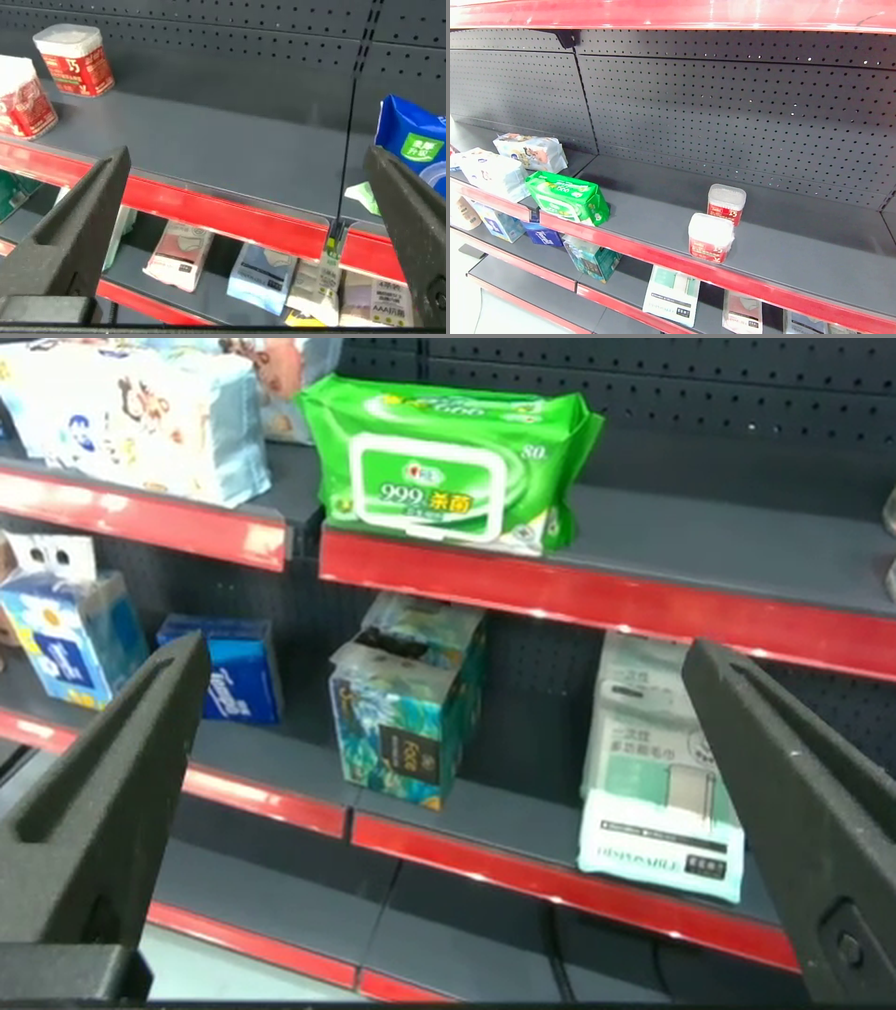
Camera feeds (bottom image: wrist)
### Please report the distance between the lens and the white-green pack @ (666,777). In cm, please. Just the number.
71.9

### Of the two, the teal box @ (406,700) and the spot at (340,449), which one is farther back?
teal box @ (406,700)

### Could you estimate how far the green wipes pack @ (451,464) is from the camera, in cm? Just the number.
42.6

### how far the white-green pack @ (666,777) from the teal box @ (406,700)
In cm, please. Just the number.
31.2

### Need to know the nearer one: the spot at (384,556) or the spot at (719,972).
spot at (384,556)

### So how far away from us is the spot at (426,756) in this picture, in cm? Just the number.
69.3

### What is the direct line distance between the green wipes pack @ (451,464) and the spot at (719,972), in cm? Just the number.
91.4

